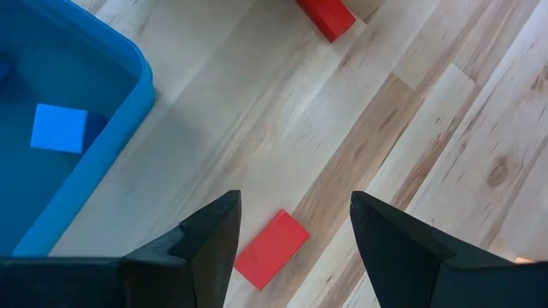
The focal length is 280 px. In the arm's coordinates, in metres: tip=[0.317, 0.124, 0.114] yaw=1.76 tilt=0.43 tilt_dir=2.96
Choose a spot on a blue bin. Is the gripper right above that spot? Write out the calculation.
Blue bin: at (108, 150)
Going straight down, the gripper lands at: (263, 186)
Gap right in the picture ≈ -0.108 m
Gap up in the picture ≈ 0.027 m
Picture right, in the arm's axes = (cos(yaw), sin(yaw)) = (cos(1.76), sin(1.76)) = (-0.188, 0.982)
Picture up, in the arm's axes = (-sin(yaw), cos(yaw)) = (-0.982, -0.188)
Move = gap right × picture right + gap up × picture up = -0.108 × (-0.188, 0.982) + 0.027 × (-0.982, -0.188) = (-0.006, -0.111) m
Target = tip + move = (0.317, 0.124) + (-0.006, -0.111) = (0.311, 0.013) m
Length of the move = √((-0.006)² + (-0.111)²) = 0.111 m
Lined up (within 0.02 m)? 0.111 ≥ 0.02, so no
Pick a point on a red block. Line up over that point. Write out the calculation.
Red block: at (271, 249)
Going straight down, the gripper lands at: (263, 186)
Gap right in the picture ≈ 0.005 m
Gap up in the picture ≈ -0.050 m
Picture right, in the arm's axes = (cos(yaw), sin(yaw)) = (cos(1.76), sin(1.76)) = (-0.188, 0.982)
Picture up, in the arm's axes = (-sin(yaw), cos(yaw)) = (-0.982, -0.188)
Move = gap right × picture right + gap up × picture up = 0.005 × (-0.188, 0.982) + (-0.050) × (-0.982, -0.188) = (0.048, 0.014) m
Target = tip + move = (0.317, 0.124) + (0.048, 0.014) = (0.365, 0.138) m
Length of the move = √(0.048² + 0.014²) = 0.050 m
Lined up before the move (within 0.02 m)? 0.050 ≥ 0.02, so no
